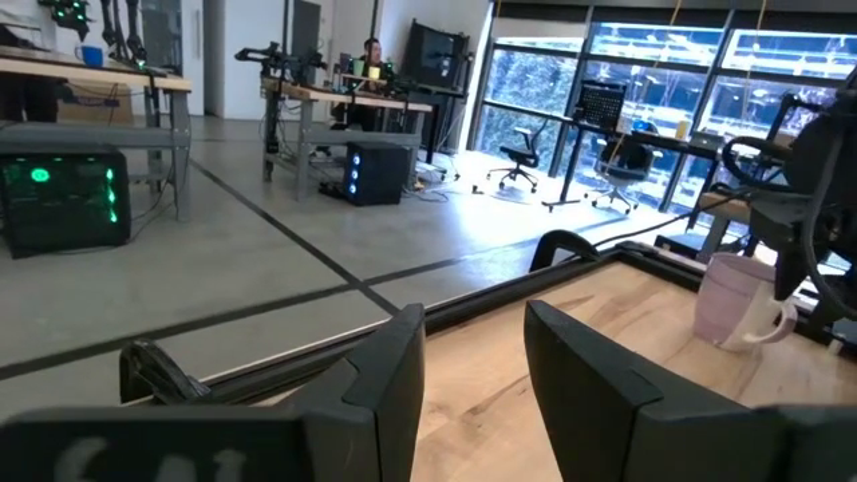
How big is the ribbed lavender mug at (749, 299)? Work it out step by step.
Physical span ~ 11.4 cm
Endpoints: (733, 350), (762, 262)
Span in the image = sqrt((762 - 733)**2 + (350 - 262)**2) = 93 px
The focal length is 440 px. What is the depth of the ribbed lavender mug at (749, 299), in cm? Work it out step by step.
Distance from the camera = focal length * physical span / span in the image = 440 * 11.4 / 93 = 53.9 cm
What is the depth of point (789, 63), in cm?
362.5
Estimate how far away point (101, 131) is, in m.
2.196
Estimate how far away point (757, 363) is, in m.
0.517
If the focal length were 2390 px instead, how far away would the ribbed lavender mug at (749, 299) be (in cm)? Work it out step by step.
Distance from the camera = focal length * physical span / span in the image = 2390 * 11.4 / 93 = 293.0 cm
